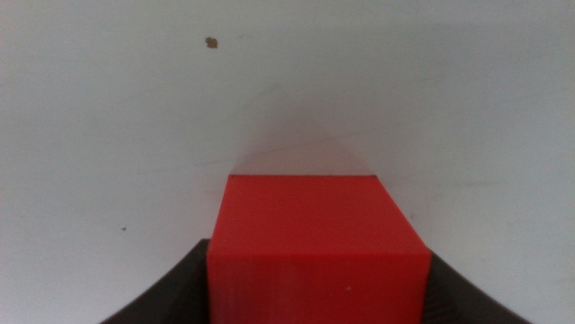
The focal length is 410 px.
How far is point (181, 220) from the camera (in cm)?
13.3
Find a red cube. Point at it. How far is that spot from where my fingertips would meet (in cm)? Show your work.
Where the fingertips would meet: pixel (306, 273), depth ≈ 11.9 cm
Red cube: pixel (320, 255), depth ≈ 9.1 cm
Forward = object depth - fingertip depth = 9.1 - 11.9 = -2.8 cm
Right of the fingertips ≈ 0.1 cm
Down from the fingertips ≈ -1.2 cm
Straight-line distance = √(forward² + right² + down²) = √((-2.8)² + 0.1² + (-1.2)²) = 3.0 cm
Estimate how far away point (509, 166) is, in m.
0.135
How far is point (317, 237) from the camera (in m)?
0.097
